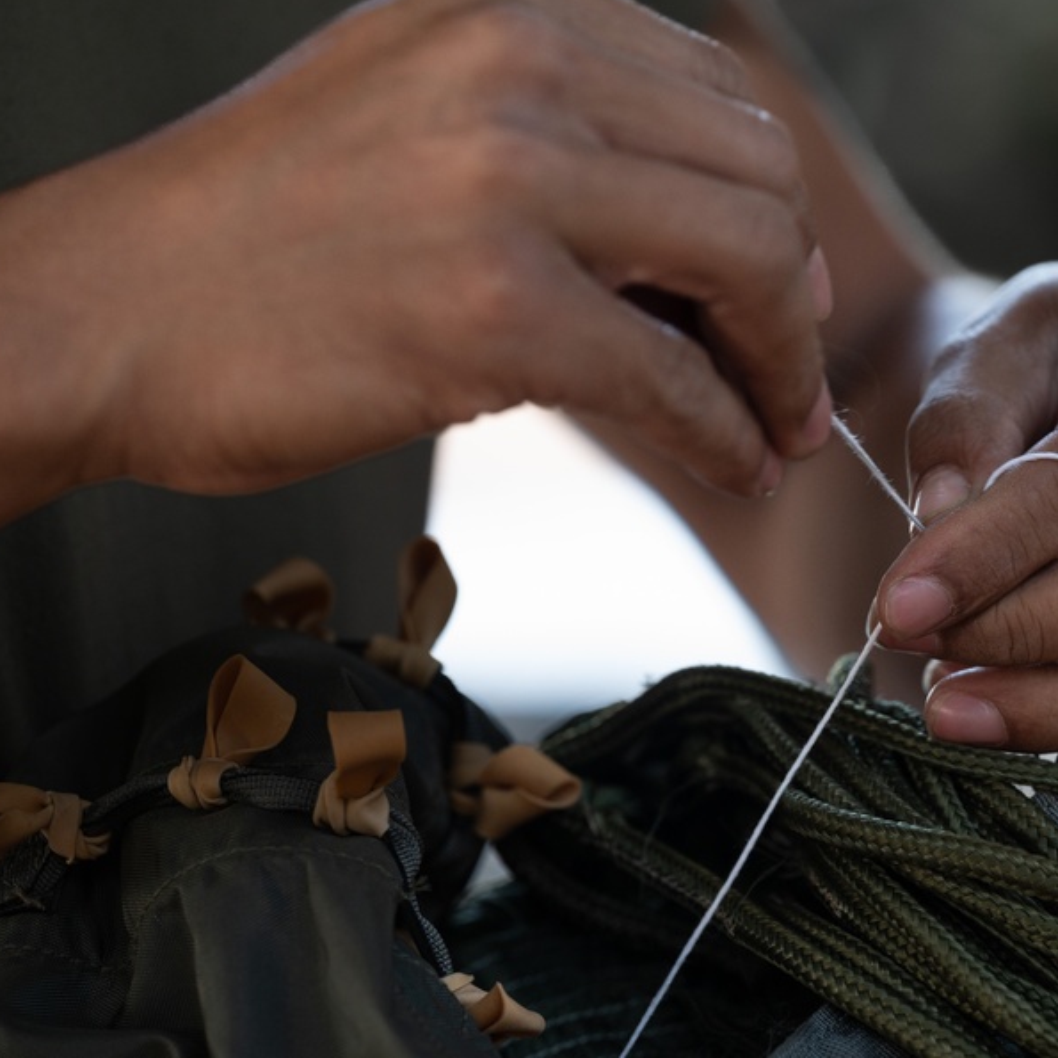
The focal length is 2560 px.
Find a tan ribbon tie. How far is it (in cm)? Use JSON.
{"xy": [232, 731], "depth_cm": 48.1}
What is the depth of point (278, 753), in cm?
48.5
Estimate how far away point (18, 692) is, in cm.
58.9
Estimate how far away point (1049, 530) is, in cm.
53.2
